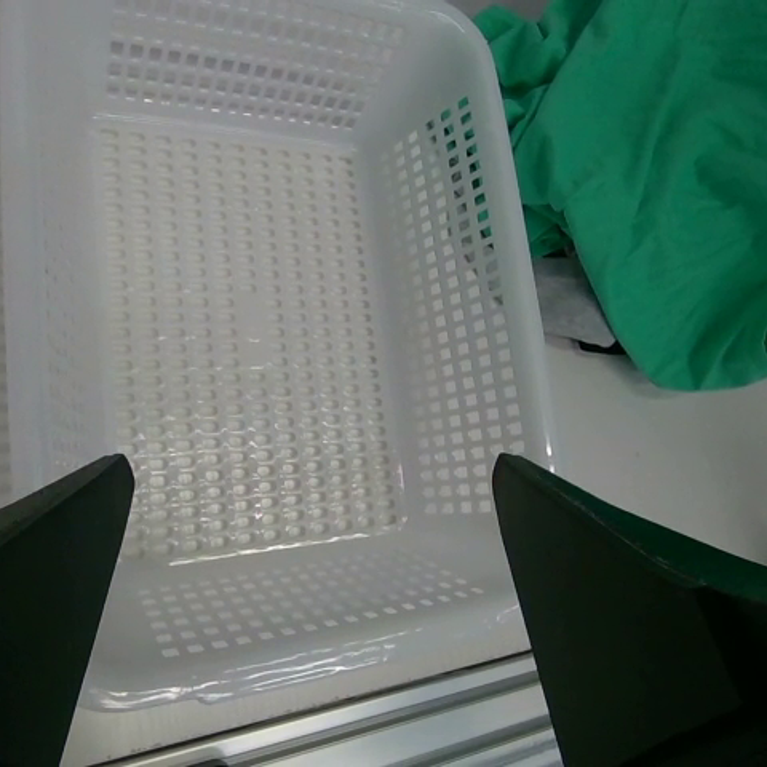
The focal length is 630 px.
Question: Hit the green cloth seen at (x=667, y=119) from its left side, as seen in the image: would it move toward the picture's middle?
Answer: no

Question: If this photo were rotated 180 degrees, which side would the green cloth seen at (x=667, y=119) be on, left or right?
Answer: left

